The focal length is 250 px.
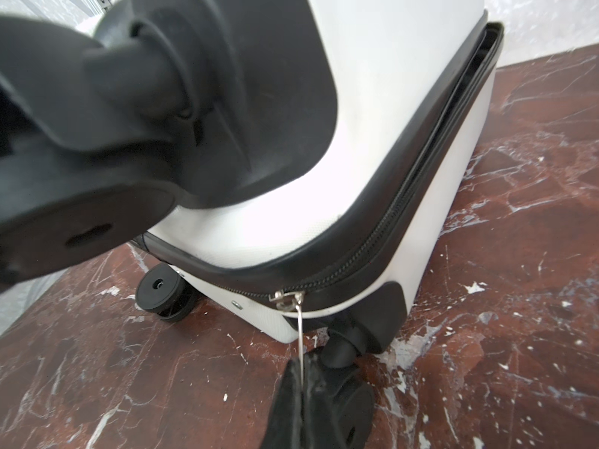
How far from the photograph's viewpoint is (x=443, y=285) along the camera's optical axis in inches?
8.46

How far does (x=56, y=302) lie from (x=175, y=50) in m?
0.584

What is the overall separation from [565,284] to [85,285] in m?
0.637

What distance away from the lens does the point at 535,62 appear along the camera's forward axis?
0.385m

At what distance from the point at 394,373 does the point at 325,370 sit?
0.223ft

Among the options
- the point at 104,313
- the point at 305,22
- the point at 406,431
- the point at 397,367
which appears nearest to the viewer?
the point at 305,22

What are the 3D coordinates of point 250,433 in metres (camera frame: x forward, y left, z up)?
(0.195, 0.038, -0.151)

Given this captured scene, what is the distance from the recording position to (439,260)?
231 millimetres

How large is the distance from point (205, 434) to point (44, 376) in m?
0.288

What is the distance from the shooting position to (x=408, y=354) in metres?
0.191

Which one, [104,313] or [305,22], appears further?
[104,313]

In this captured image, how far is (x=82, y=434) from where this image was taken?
0.250m

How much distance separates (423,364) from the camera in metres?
0.183

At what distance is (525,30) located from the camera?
406mm

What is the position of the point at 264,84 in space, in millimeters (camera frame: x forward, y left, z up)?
(74, 10, 38)

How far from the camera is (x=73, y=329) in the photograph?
37.5 cm

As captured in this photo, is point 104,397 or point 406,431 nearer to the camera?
point 406,431

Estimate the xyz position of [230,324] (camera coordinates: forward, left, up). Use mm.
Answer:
(272, 74, -100)

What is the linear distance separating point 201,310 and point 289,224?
0.253 m

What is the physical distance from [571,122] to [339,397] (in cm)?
36.8

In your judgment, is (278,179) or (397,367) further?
(397,367)

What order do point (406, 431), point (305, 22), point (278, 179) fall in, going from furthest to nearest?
point (406, 431), point (278, 179), point (305, 22)

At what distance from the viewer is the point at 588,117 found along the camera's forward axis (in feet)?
0.911
